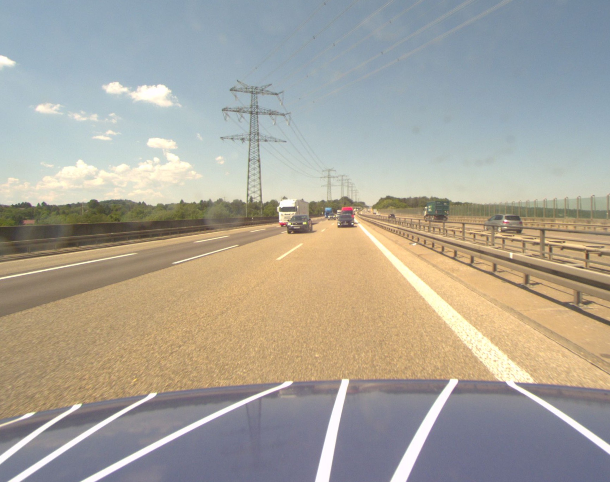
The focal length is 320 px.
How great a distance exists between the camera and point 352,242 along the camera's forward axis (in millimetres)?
17568

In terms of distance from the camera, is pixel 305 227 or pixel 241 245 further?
pixel 305 227

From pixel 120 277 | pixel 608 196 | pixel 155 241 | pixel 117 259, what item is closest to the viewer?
pixel 120 277

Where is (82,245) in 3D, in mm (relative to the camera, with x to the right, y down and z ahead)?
(-13019, 187, 21153)

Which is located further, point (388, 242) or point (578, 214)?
point (578, 214)

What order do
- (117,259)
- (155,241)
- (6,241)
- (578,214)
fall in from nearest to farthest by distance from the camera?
(117,259)
(6,241)
(155,241)
(578,214)

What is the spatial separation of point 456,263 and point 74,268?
538 inches

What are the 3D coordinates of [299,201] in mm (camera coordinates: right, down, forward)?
(-551, -5914, 47098)

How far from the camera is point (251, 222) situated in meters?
49.4

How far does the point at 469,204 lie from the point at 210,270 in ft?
211

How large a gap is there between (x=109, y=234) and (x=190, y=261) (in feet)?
42.8

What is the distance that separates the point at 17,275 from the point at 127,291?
632 centimetres

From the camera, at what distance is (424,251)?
41.0 feet

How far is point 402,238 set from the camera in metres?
18.2

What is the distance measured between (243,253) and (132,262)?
4.28 m

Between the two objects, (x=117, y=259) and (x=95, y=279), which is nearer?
(x=95, y=279)

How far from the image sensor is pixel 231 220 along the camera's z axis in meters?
44.7

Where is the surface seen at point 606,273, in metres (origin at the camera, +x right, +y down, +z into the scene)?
(7.96, 0.89, 7.56)

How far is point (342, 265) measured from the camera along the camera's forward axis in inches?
415

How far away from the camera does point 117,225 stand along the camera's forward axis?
23.9 m

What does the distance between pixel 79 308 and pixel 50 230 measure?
14.9m

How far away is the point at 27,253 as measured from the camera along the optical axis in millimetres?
17831

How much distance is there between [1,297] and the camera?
8.61 meters
